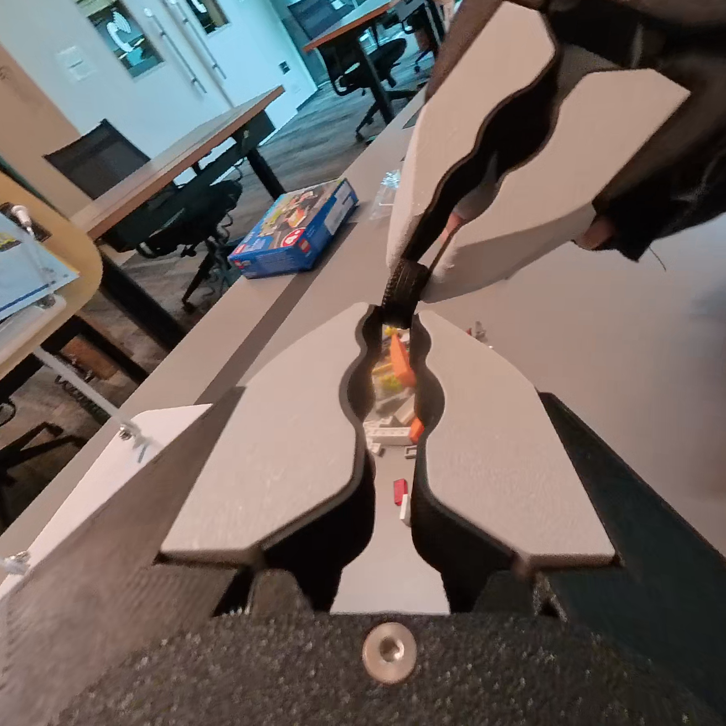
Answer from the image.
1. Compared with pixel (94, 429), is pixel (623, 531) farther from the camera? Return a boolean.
false
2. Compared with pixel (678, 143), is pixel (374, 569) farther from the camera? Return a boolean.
true
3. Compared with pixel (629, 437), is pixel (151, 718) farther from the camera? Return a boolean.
false
